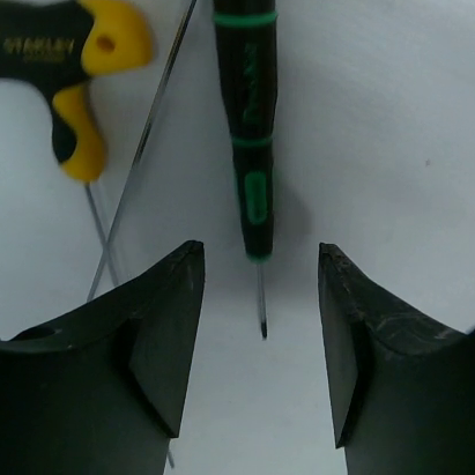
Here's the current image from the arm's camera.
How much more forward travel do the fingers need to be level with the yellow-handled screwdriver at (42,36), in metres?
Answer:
Looks like 0.024 m.
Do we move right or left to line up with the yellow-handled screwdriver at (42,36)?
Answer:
Looks like left.
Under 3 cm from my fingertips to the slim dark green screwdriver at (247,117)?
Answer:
nope
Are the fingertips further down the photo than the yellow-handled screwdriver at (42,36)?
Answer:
Yep.
